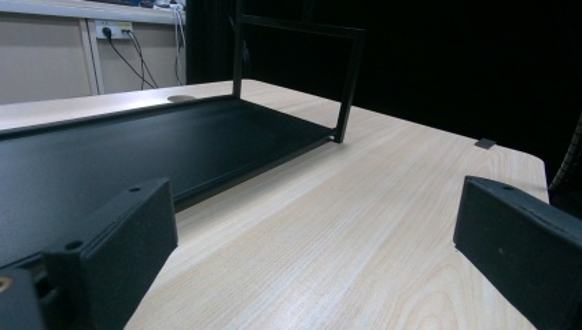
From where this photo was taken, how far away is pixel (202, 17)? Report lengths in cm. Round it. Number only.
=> 130
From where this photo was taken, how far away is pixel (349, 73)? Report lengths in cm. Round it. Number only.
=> 36
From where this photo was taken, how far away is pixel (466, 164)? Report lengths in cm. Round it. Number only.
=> 37
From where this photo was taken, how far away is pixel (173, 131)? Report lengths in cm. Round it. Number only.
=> 34
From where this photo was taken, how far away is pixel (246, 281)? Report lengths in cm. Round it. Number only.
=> 17
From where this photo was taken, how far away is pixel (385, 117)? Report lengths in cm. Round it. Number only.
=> 52
